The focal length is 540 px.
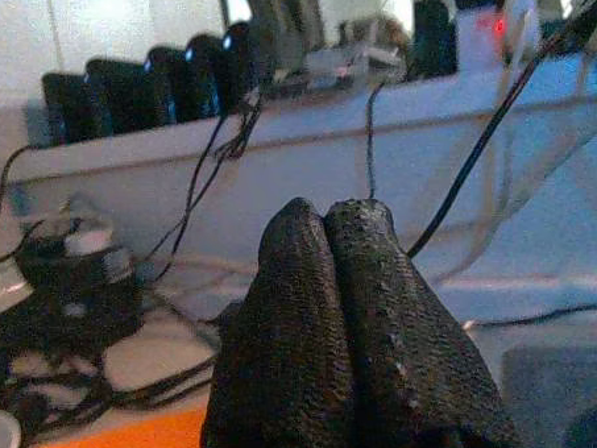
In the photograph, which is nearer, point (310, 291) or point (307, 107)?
point (310, 291)

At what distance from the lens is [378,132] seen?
510mm

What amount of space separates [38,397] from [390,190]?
358 millimetres

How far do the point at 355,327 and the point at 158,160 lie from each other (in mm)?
598

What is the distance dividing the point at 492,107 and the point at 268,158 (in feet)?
0.75

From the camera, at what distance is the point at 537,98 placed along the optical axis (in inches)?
17.50

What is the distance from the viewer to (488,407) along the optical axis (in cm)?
6.0

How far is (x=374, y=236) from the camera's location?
0.262 feet

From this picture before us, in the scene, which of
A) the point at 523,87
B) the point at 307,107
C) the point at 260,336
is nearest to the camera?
the point at 260,336

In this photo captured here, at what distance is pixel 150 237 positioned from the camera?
2.158 feet

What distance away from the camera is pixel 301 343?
0.06 metres

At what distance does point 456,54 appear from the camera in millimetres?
522

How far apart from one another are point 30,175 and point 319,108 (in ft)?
1.45

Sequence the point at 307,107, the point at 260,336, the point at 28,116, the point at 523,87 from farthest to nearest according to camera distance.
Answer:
the point at 28,116 → the point at 307,107 → the point at 523,87 → the point at 260,336

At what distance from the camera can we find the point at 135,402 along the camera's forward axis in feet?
1.54

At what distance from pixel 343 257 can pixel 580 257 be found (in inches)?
18.34

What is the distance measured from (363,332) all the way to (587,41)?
46.2 centimetres

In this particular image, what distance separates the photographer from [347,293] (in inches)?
2.78

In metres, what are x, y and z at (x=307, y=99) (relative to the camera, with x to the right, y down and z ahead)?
(0.008, -0.118, 0.498)

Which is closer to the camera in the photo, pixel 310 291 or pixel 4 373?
pixel 310 291

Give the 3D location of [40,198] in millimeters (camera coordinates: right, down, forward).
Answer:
(-364, -36, 742)

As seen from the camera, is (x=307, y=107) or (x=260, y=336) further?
(x=307, y=107)

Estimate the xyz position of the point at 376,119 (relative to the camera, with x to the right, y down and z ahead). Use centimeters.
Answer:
(7.3, -9.9, 50.3)
